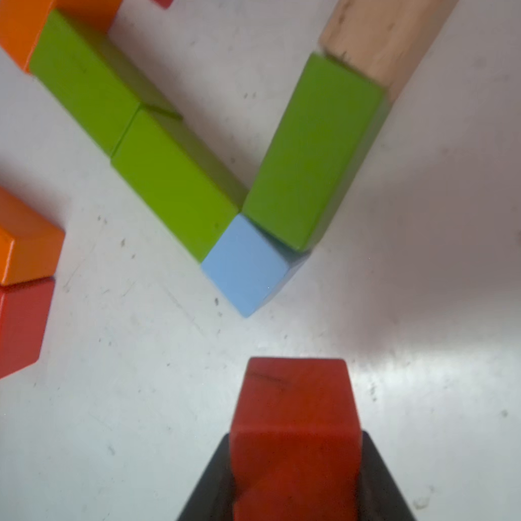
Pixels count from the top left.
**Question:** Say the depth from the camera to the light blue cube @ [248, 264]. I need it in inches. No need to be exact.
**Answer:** 6 in from the camera.

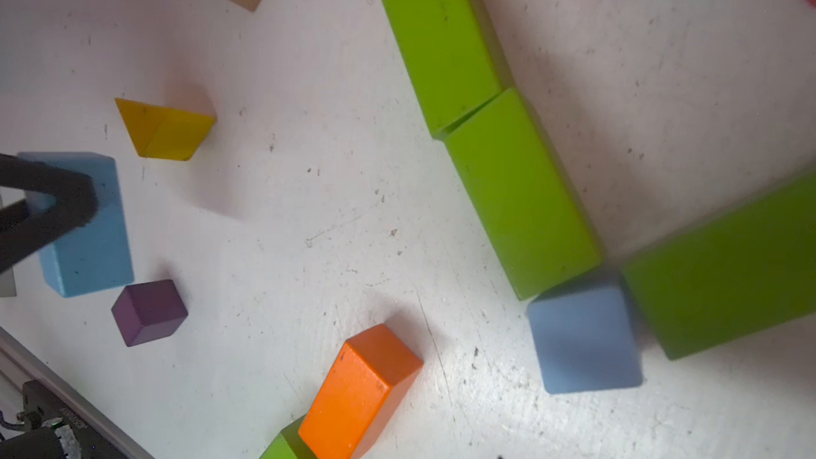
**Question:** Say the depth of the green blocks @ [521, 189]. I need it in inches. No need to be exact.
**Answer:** 5 in from the camera.

